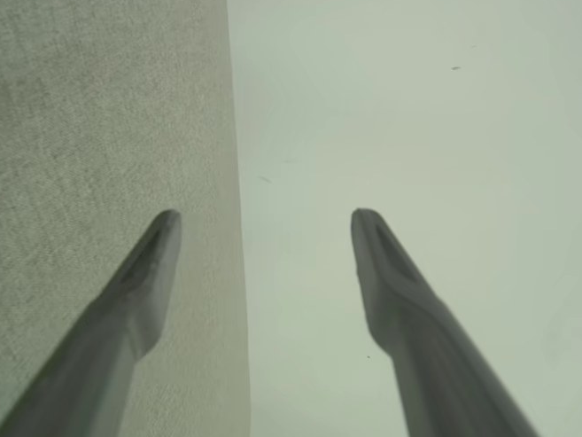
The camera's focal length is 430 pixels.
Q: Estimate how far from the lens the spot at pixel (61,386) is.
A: Estimated at 6.2 centimeters.
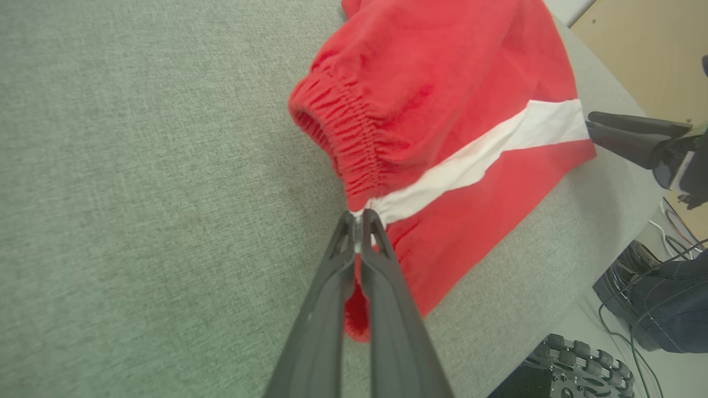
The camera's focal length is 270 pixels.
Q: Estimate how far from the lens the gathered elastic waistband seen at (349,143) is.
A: Estimated at 10.7 centimeters.
